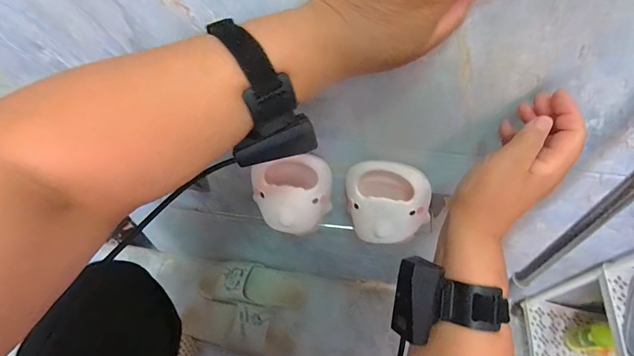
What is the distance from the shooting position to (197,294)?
857 millimetres

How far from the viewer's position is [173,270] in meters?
0.902

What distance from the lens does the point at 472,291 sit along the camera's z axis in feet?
0.967

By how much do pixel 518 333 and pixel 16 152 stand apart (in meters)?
1.023

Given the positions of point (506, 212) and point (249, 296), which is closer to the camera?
point (506, 212)

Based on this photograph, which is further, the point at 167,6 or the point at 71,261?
the point at 167,6

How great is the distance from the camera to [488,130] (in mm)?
395

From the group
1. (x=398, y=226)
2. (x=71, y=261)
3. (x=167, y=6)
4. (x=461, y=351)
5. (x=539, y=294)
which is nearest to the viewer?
(x=71, y=261)

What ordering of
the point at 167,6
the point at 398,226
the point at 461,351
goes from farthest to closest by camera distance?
the point at 398,226
the point at 167,6
the point at 461,351

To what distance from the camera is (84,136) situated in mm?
194

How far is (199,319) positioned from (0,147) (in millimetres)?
767

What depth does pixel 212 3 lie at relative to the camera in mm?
315

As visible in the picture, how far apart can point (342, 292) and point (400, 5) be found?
75.1cm

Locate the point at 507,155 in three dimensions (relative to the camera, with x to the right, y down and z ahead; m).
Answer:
(0.165, -0.019, 0.303)

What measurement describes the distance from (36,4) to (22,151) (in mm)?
258

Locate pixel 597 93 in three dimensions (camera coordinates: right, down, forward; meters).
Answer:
(0.277, -0.084, 0.345)

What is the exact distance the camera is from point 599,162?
423 millimetres

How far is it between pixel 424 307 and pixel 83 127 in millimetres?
276

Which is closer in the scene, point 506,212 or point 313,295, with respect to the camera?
point 506,212

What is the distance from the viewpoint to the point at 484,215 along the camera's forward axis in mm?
305

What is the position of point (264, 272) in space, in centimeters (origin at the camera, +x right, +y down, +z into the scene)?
(-13.4, 24.1, 88.8)

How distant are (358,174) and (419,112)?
0.116 metres

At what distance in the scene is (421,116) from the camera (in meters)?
0.400
